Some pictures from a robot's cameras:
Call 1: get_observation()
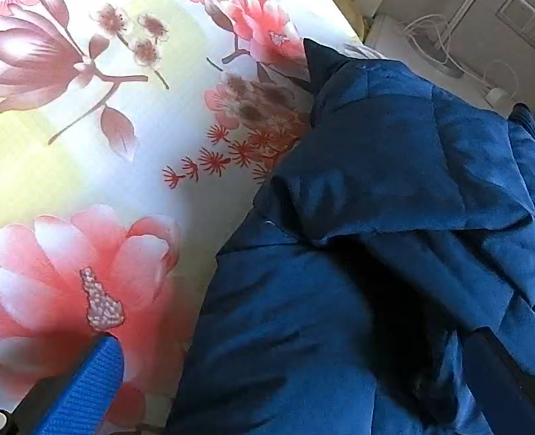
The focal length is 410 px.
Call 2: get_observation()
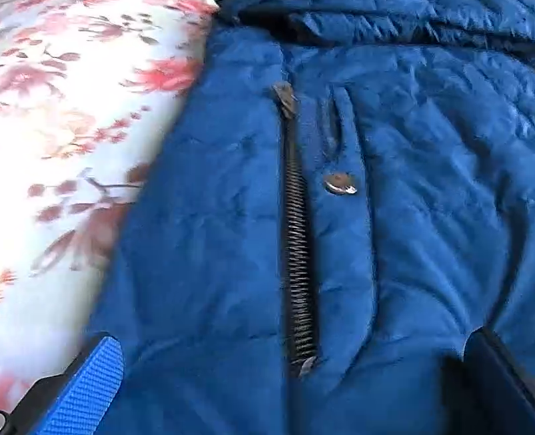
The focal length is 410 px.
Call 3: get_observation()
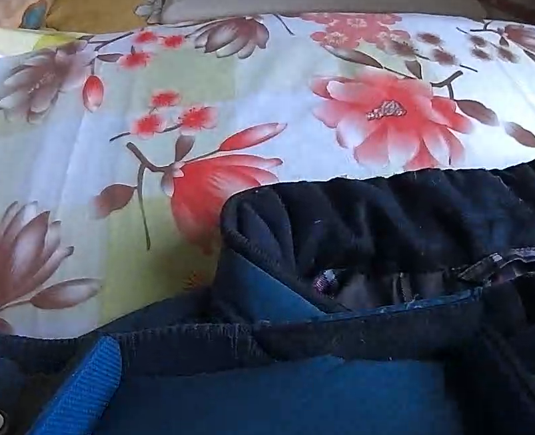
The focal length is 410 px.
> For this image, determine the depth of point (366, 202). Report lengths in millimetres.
140 millimetres
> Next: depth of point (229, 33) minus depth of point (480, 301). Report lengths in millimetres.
135 millimetres
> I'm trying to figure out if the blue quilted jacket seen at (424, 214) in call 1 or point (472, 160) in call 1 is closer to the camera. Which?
The blue quilted jacket seen at (424, 214) in call 1
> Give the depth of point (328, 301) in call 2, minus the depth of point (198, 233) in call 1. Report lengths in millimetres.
-35 millimetres
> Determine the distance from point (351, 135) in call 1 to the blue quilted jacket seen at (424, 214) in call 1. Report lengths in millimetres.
47 millimetres
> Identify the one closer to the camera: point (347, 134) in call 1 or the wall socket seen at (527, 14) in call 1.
Point (347, 134) in call 1
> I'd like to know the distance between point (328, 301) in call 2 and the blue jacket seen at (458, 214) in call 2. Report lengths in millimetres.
61 millimetres
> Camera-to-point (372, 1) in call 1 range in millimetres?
886 millimetres
